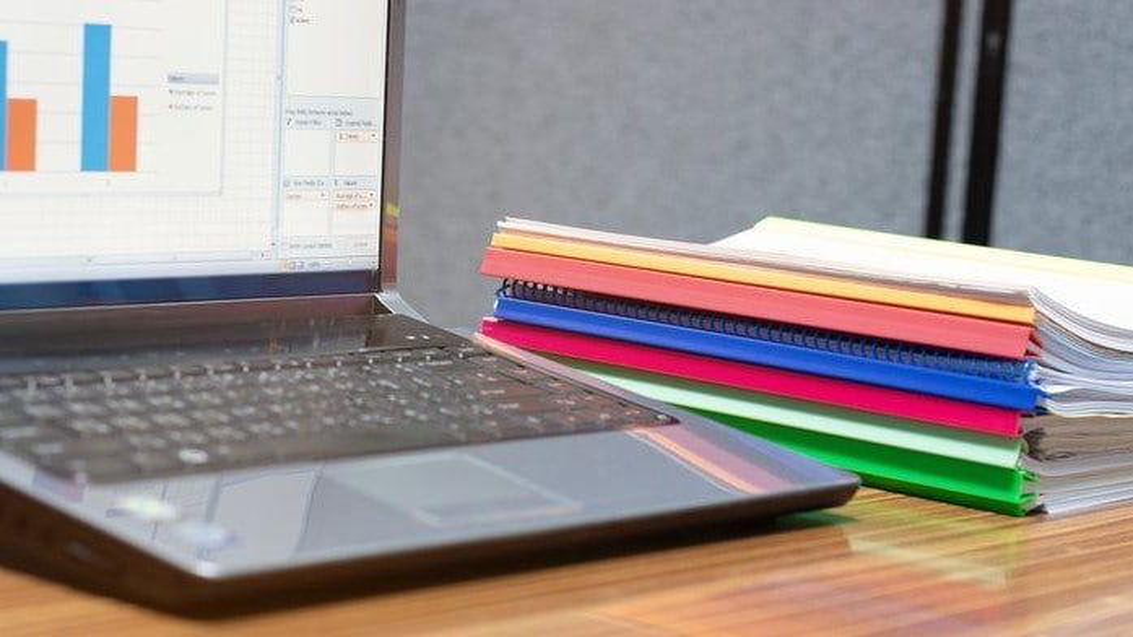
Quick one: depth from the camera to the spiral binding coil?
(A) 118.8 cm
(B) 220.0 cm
(A)
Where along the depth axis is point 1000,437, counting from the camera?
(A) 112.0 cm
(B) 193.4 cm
(A)
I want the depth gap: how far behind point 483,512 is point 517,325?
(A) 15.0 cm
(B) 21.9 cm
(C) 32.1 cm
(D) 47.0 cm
(C)
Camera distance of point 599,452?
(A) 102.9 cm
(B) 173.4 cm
(A)
